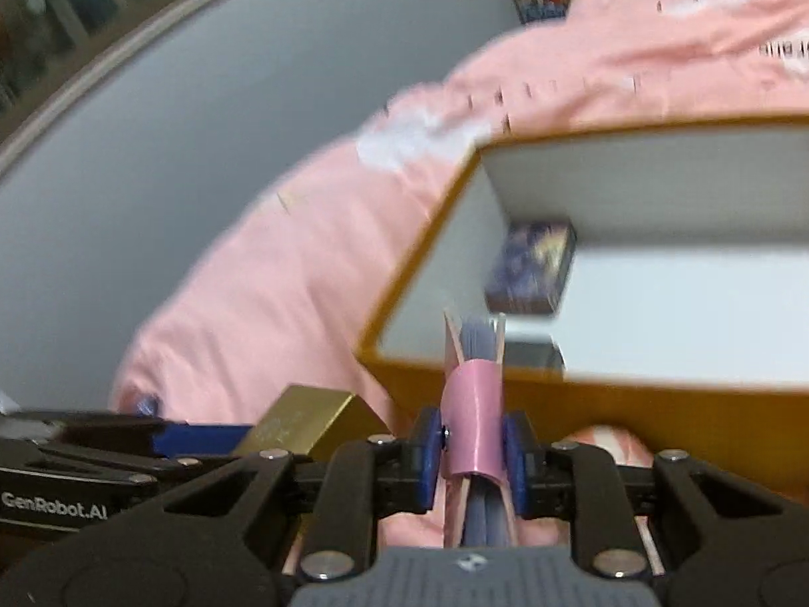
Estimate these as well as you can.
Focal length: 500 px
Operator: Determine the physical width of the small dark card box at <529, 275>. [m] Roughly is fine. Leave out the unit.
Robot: 0.06
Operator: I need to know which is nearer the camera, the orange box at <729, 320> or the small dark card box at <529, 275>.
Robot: orange box
